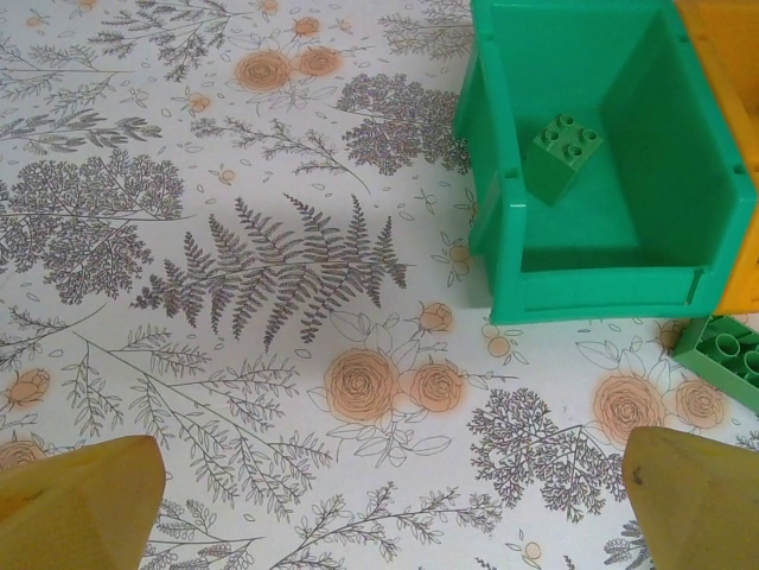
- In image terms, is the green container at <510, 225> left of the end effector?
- no
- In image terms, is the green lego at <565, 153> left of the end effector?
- no
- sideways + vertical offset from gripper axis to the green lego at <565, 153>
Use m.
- 0.103 metres to the right, then 0.024 metres up
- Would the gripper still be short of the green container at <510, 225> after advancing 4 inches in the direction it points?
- yes
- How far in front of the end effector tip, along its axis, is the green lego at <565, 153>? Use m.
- 0.205 metres
